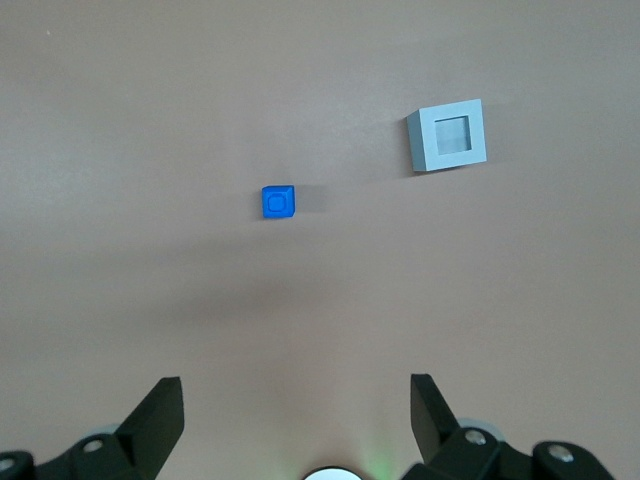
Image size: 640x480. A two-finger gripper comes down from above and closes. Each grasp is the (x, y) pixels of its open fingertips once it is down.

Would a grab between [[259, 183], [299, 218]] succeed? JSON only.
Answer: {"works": true}

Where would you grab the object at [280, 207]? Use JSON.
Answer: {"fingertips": [[258, 202], [301, 201]]}

